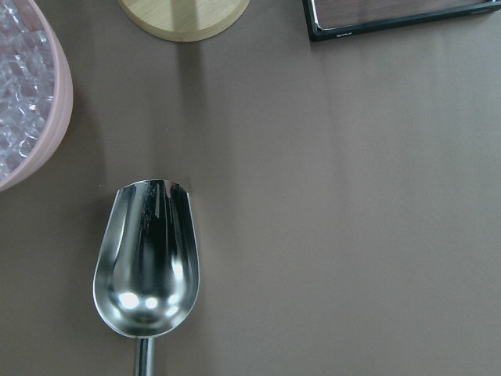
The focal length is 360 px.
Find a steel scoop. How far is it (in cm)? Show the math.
Position in the image: (145, 259)
Opposite edges: (135, 337), (167, 181)
Size in pixels = √((167 - 135)² + (337 - 181)²) = 159 px
True size ≈ 15.1 cm
Distance from the camera = focal length × true size / size in pixels = 360 × 15.1 / 159 = 34.2 cm
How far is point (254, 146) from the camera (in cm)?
38.6
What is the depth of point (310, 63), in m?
0.390
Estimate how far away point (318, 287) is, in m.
0.387
